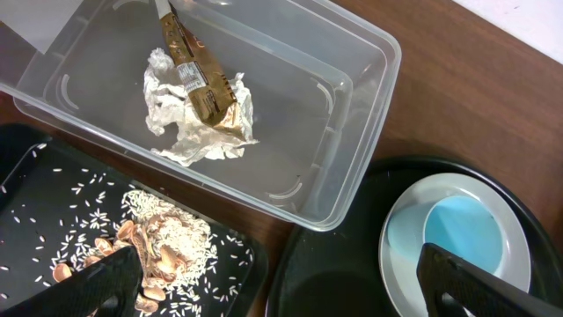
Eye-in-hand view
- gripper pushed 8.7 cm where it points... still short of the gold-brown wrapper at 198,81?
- yes
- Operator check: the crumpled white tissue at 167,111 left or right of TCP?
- left
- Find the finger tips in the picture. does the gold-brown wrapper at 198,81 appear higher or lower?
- higher
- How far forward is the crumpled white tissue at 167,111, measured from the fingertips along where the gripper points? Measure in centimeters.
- 19.1 cm
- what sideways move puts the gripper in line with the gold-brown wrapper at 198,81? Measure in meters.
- 0.079 m left
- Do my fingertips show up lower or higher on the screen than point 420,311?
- higher
